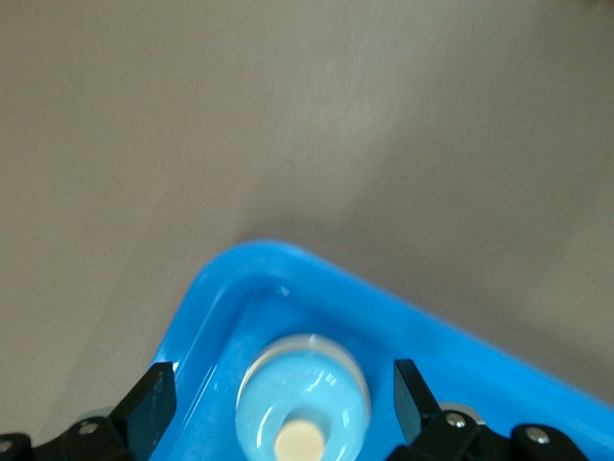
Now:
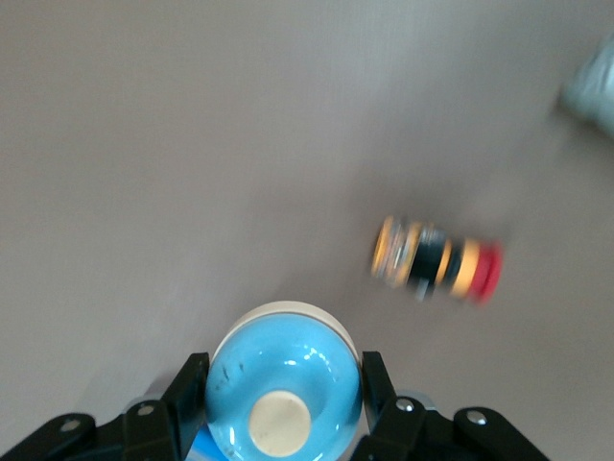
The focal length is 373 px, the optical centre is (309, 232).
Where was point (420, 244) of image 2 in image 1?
out of view
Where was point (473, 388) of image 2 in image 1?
out of view
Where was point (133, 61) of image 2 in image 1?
out of view
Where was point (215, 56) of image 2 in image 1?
out of view
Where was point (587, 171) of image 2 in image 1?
out of view
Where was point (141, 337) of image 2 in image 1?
[237, 144]
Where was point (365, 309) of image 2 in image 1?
[581, 38]
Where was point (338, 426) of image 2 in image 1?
moved
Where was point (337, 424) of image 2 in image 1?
moved
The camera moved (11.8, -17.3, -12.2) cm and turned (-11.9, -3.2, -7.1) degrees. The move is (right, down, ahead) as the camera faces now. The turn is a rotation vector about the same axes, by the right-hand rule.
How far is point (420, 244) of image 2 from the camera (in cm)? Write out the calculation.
In image 1: out of view, so can't triangulate
Estimated depth ≈ 24.0 cm
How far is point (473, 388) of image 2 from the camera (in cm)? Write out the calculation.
In image 1: out of view, so can't triangulate
Estimated depth ≈ 28.4 cm
